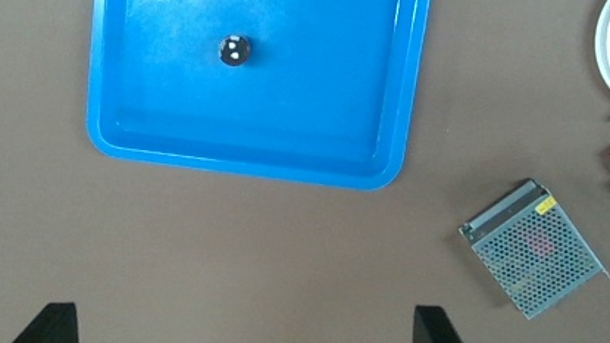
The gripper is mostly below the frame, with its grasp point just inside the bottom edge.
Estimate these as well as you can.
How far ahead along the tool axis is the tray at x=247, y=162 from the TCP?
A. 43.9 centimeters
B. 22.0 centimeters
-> A
